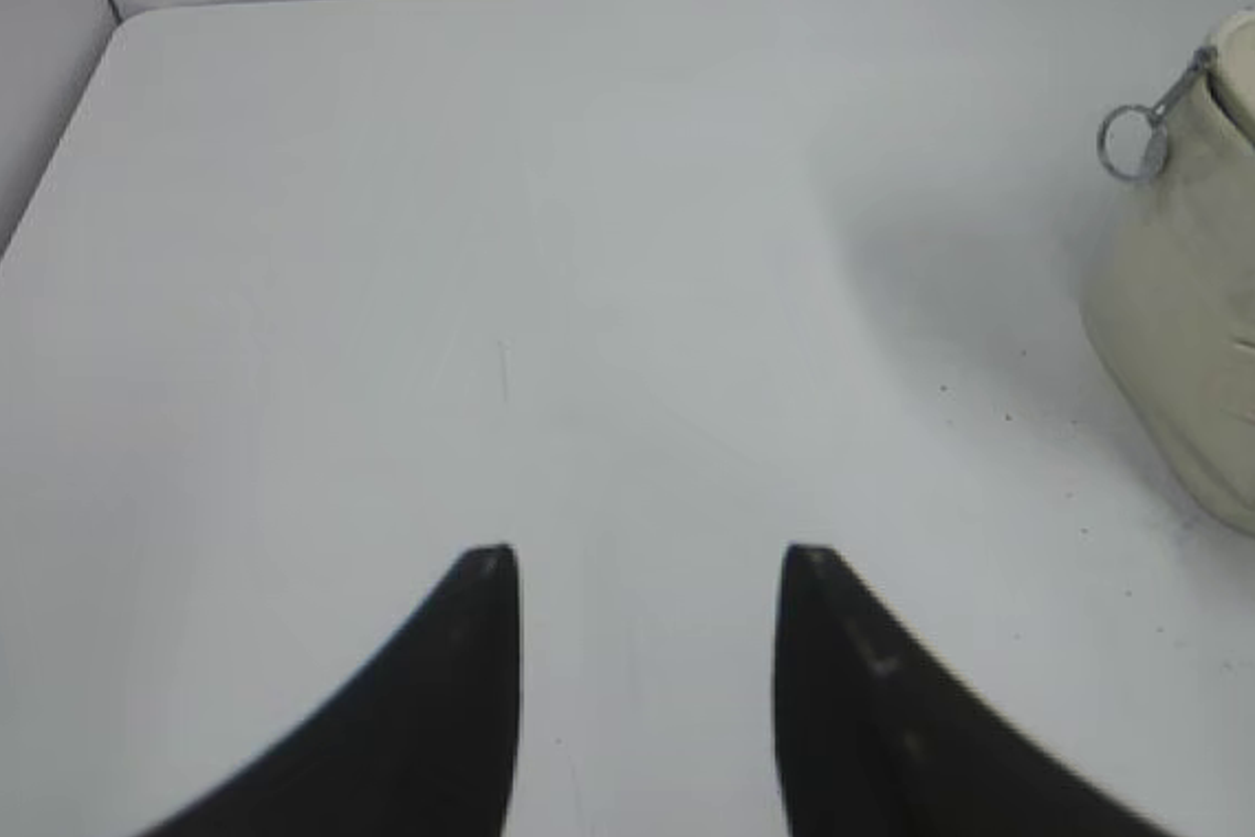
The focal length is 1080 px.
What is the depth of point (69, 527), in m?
0.434
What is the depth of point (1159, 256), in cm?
41.3
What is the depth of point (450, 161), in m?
0.585
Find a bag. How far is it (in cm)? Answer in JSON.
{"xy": [1216, 346], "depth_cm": 39.4}
